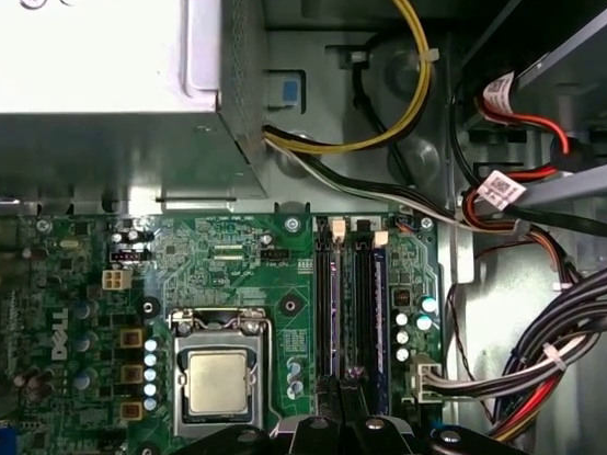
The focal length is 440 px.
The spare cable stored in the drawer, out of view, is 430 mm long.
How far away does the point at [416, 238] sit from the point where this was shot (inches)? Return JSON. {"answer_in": 9.3}
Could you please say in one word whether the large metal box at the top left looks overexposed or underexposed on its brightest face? Overexposed
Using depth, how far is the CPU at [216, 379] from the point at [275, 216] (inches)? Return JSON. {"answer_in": 3.6}
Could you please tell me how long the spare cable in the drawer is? It is 430 mm long.
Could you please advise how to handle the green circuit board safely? Hold it by its edges and avoid touching the components or contacts.
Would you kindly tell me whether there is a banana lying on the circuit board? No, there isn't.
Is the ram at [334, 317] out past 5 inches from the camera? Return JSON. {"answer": true}
